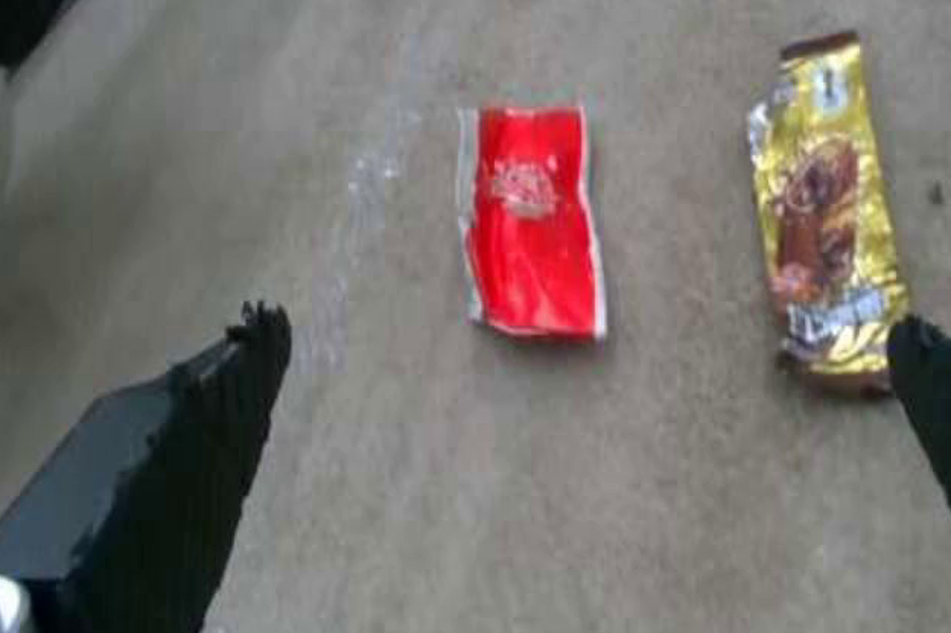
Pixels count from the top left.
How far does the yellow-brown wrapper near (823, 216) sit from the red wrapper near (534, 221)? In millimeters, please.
I'd say 174 millimeters.
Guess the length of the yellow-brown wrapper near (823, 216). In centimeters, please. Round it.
Approximately 20 centimeters.
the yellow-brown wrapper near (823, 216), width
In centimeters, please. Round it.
It measures about 7 centimeters.
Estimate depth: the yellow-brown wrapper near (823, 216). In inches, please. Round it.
Somewhere near 17 inches.
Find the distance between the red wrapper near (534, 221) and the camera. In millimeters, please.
462 millimeters from the camera.
